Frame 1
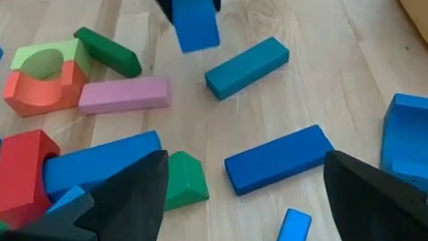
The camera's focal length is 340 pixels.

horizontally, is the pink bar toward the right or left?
left
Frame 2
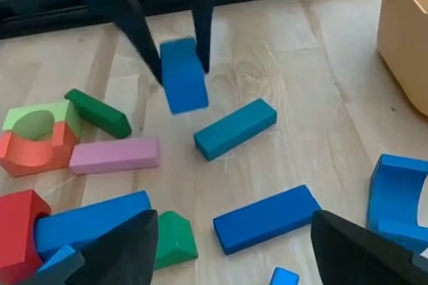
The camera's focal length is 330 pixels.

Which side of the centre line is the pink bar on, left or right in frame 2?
left
